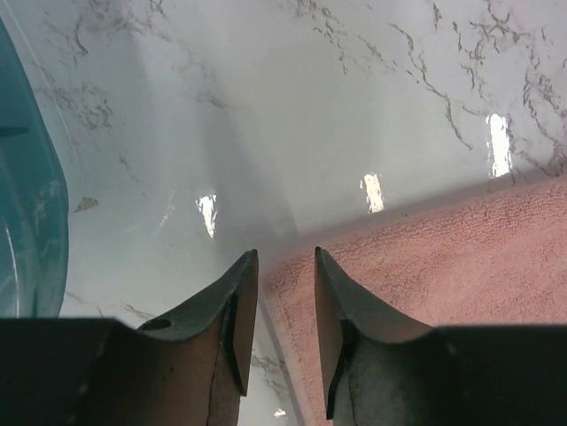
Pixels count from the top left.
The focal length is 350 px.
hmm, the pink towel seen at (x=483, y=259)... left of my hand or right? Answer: right
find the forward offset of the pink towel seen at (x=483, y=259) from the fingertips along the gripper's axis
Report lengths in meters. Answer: 0.013m
